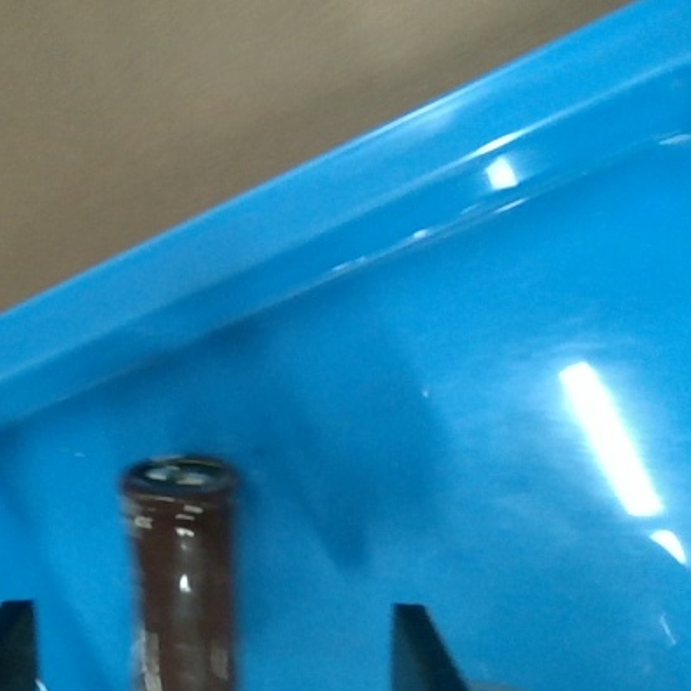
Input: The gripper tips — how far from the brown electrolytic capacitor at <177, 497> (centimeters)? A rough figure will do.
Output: 4 cm.
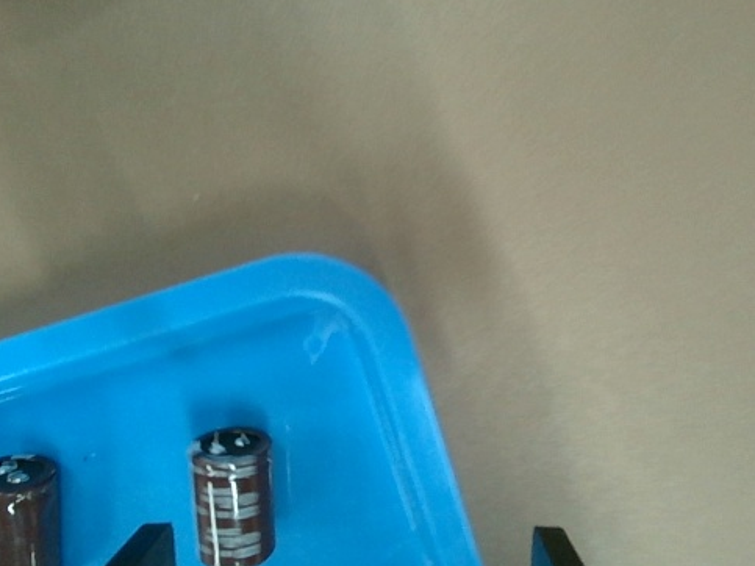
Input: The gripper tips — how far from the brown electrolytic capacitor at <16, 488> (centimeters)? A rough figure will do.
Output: 14 cm.
